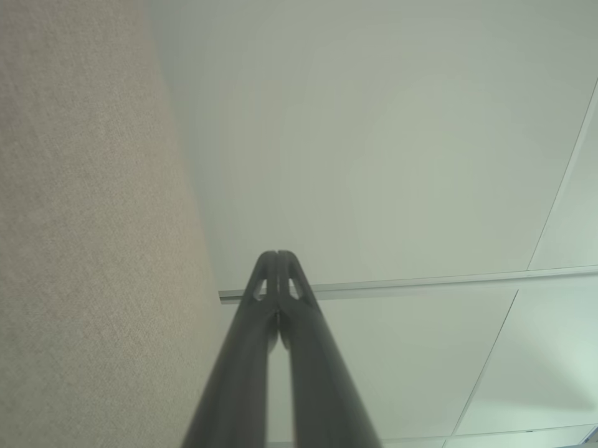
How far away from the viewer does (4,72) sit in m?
0.143

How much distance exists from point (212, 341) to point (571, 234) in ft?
2.534

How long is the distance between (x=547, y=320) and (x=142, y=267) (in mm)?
954

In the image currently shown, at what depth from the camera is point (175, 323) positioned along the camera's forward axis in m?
0.315

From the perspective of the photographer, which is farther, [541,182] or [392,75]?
[541,182]

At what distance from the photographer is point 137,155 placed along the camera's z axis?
0.901 ft

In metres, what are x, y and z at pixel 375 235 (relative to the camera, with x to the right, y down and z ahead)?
(0.162, 0.026, 0.654)

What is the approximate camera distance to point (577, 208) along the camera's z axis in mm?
644

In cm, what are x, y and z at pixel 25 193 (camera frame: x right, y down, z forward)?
(-14.6, -1.6, 15.2)

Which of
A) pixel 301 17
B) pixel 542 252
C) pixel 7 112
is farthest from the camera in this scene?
pixel 542 252

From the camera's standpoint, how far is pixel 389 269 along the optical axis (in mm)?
696

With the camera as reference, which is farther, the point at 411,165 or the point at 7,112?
the point at 411,165

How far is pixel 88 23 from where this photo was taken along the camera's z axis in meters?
0.216

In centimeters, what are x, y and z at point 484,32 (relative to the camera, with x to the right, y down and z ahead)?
(29.1, -30.2, 49.5)

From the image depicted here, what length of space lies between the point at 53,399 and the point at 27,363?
30mm

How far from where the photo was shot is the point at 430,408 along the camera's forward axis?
0.938 m

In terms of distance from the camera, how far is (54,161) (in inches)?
6.83

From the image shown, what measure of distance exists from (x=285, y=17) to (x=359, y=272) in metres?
0.511

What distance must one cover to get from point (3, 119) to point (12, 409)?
146mm

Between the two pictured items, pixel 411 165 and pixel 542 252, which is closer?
pixel 411 165

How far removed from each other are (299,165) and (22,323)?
0.504 metres

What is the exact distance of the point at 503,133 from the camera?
0.569m

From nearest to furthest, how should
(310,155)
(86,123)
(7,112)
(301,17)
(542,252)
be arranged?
(7,112)
(86,123)
(301,17)
(310,155)
(542,252)
